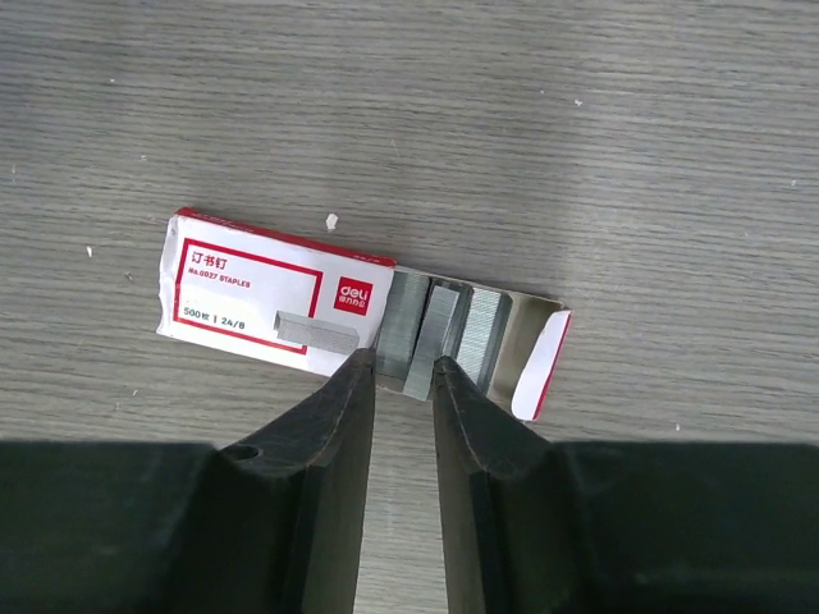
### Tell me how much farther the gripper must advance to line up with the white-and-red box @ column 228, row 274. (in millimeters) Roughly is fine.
20

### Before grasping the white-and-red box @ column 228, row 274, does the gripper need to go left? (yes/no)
yes

